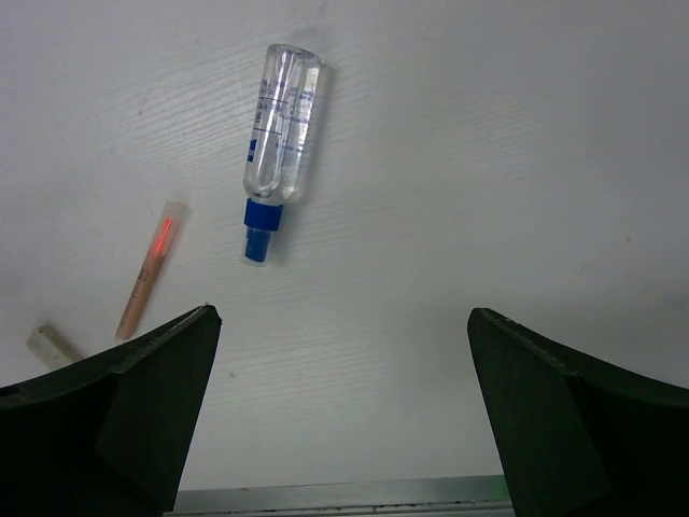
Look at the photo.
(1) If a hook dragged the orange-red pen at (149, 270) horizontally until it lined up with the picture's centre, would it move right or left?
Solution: right
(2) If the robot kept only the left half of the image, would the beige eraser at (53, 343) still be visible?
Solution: yes
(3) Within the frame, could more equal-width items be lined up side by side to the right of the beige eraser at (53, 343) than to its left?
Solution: yes
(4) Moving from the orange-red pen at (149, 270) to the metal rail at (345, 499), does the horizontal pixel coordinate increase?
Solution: yes
